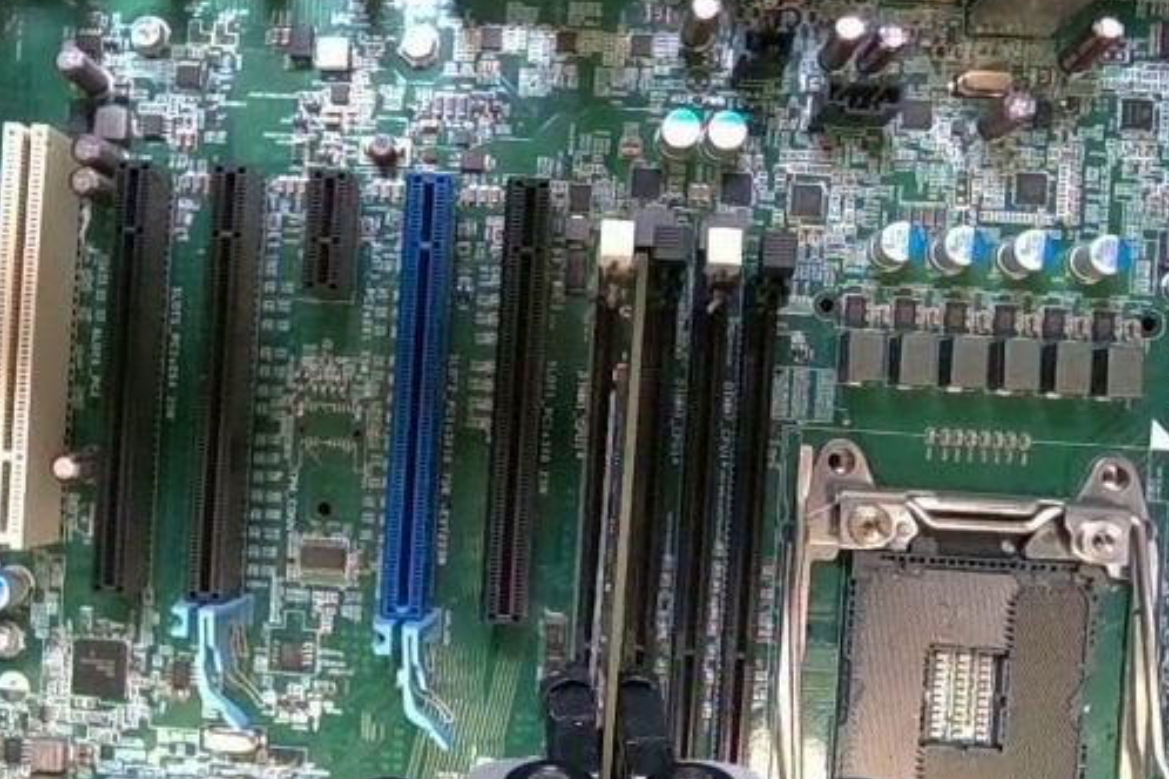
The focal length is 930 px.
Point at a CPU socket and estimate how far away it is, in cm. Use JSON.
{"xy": [965, 669], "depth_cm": 18.8}
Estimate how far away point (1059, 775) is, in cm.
18.8
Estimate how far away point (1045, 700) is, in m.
0.19
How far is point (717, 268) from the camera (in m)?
0.17
